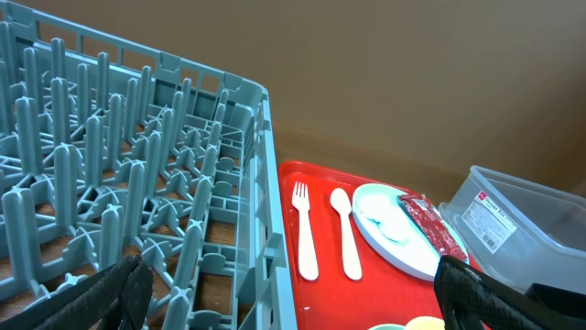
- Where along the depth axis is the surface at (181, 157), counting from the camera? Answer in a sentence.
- It's about 14.5 inches away.
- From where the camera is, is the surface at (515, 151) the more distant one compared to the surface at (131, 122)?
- yep
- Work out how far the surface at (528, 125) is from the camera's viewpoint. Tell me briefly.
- Around 27.5 inches.
